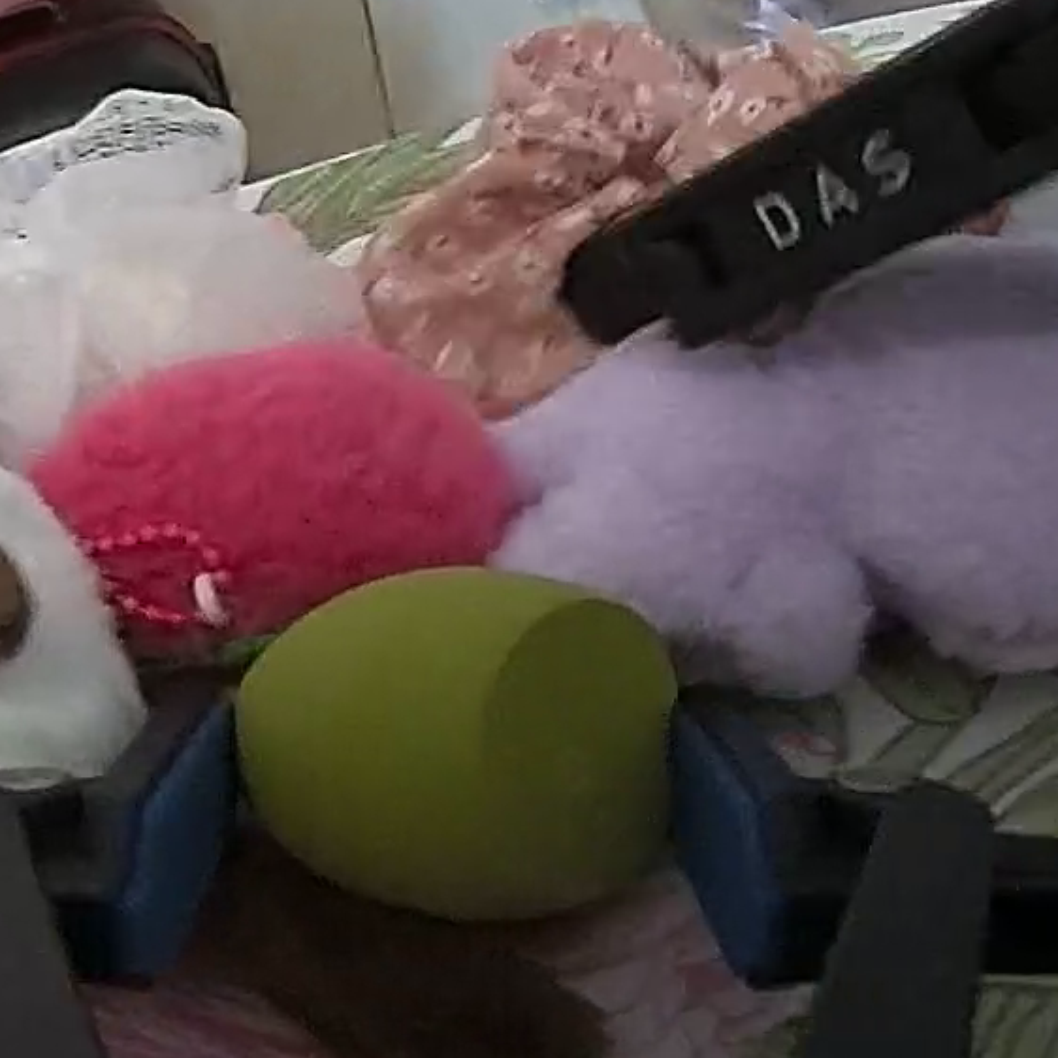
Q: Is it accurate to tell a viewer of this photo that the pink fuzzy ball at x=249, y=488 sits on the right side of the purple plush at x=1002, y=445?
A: no
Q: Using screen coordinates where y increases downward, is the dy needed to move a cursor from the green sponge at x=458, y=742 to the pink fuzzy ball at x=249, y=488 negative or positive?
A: negative
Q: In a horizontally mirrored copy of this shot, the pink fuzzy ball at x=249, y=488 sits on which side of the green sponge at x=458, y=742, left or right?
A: right
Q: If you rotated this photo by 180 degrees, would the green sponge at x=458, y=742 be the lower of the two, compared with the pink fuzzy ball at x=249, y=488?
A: no
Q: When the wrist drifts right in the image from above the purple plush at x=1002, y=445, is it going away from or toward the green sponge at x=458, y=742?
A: away from
